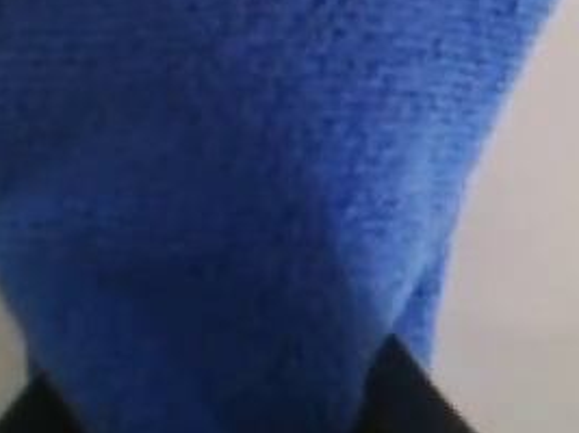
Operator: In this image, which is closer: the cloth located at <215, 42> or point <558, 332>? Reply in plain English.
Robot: In the depth comparison of the cloth located at <215, 42> and point <558, 332>, the closer one is the cloth located at <215, 42>.
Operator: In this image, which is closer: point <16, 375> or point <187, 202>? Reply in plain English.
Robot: In the depth comparison of point <16, 375> and point <187, 202>, the closer one is point <187, 202>.
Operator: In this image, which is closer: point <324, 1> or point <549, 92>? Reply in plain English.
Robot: In the depth comparison of point <324, 1> and point <549, 92>, the closer one is point <324, 1>.
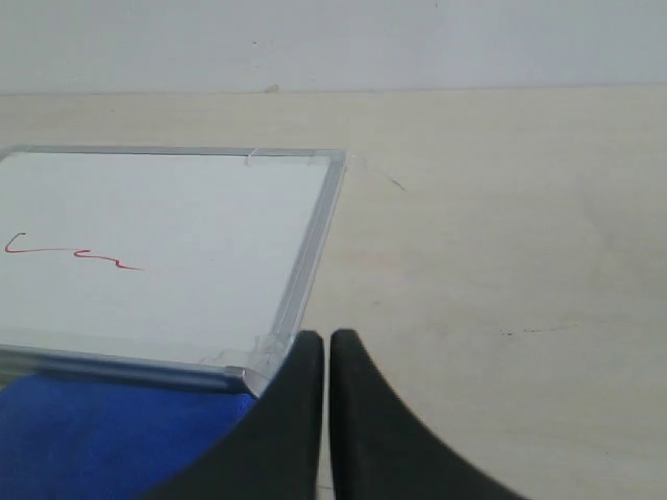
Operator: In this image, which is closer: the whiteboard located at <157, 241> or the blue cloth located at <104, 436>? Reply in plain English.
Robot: In the depth comparison of the whiteboard located at <157, 241> and the blue cloth located at <104, 436>, the closer one is the blue cloth.
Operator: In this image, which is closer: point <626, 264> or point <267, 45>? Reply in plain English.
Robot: In the depth comparison of point <626, 264> and point <267, 45>, the closer one is point <626, 264>.
